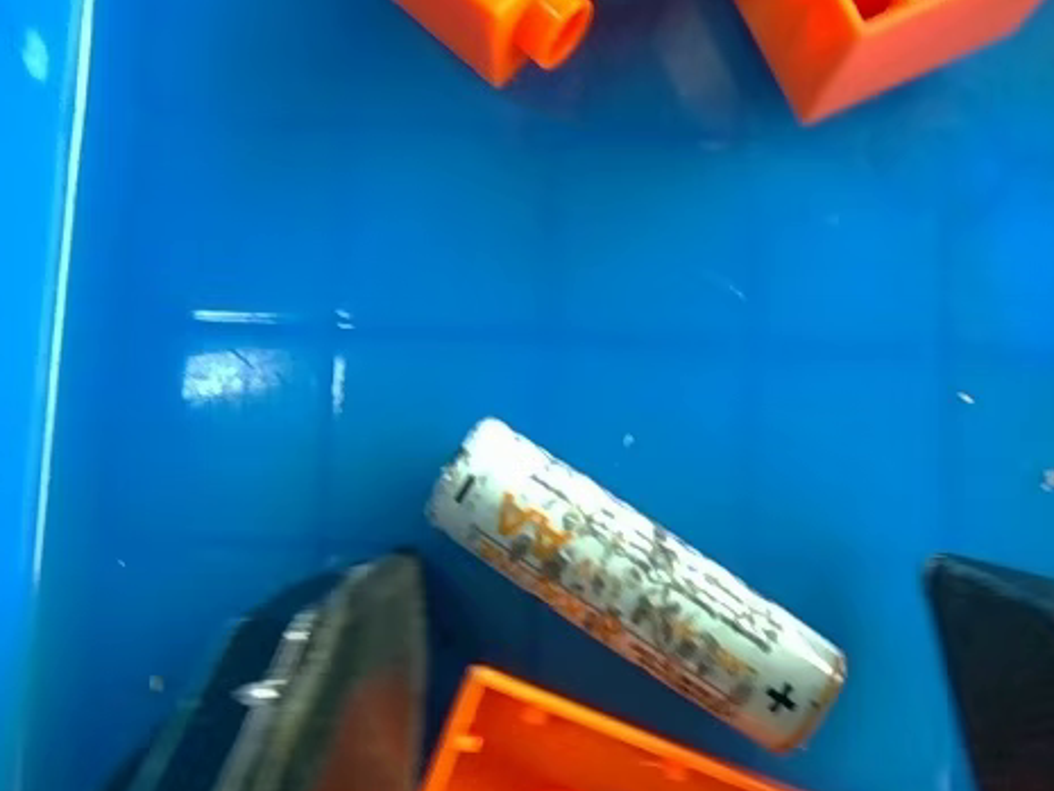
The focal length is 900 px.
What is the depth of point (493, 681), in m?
0.092
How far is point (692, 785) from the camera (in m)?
0.096
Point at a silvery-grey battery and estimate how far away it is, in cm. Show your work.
Position in the image: (556, 533)
Endpoints: (451, 464), (823, 712)
Apparent size = sqrt((823 - 451)**2 + (712 - 464)**2) = 447 px
Physical size ~ 4.6 cm
Depth = focal length * physical size / apparent size = 900 * 4.6 / 447 = 9.3 cm
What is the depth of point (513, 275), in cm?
10.5
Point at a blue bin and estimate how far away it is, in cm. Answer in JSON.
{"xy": [214, 250], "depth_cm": 10.2}
